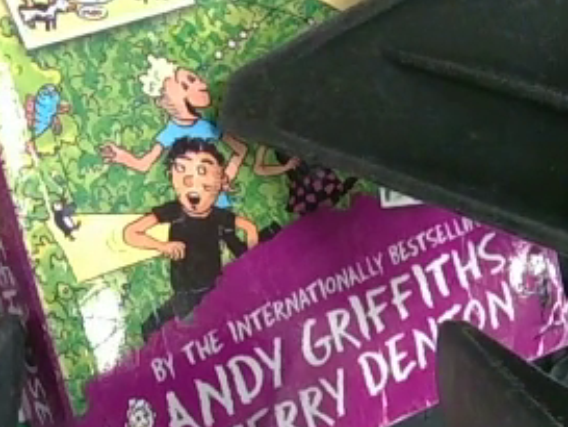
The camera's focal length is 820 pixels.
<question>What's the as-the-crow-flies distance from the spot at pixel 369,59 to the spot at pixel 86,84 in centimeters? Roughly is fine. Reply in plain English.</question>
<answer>5cm</answer>
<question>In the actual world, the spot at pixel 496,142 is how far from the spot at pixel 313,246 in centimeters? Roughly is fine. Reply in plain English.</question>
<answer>Estimated: 4cm.</answer>
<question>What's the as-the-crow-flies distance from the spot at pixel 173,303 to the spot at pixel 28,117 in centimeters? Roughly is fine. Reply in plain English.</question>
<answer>About 4cm apart.</answer>
